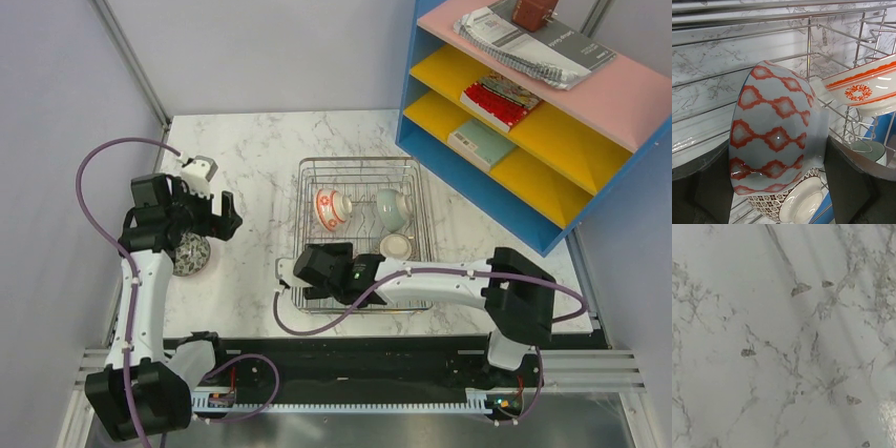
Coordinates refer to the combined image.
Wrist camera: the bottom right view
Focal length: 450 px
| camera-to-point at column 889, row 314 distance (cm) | 34.5 |
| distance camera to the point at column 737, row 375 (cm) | 32.7 |
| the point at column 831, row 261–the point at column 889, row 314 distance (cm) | 6.0 |
